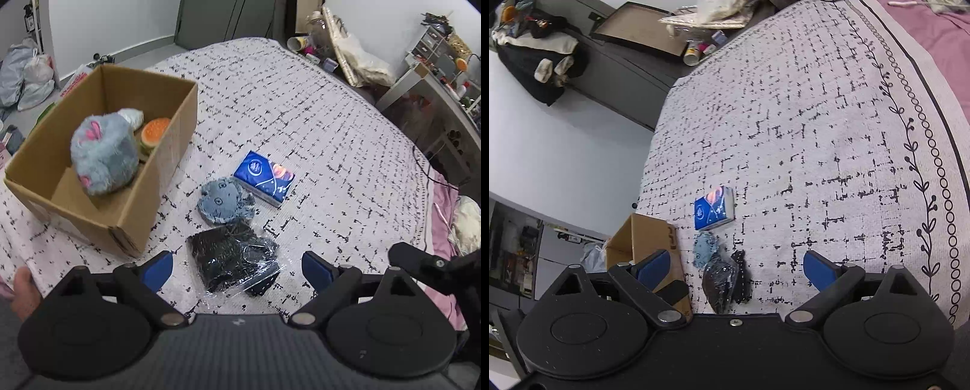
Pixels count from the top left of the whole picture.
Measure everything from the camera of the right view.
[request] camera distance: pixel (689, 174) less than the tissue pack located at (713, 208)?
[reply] no
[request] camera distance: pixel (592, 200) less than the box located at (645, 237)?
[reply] no
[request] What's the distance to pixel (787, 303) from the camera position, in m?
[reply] 0.220 meters
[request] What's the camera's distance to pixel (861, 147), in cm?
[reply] 21.1 centimeters
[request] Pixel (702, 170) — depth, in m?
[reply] 0.408 meters
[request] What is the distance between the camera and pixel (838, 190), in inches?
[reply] 8.6 inches
